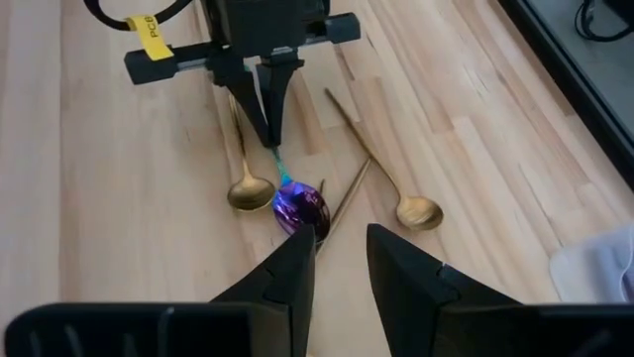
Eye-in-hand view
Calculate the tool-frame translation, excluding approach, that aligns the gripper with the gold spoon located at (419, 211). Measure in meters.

0.080m to the right, then 0.067m down

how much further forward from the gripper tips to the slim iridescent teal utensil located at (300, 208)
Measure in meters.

0.134m

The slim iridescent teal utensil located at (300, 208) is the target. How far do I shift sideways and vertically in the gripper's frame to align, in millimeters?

22mm to the left, then 53mm down

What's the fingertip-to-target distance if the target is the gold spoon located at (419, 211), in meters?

0.189m

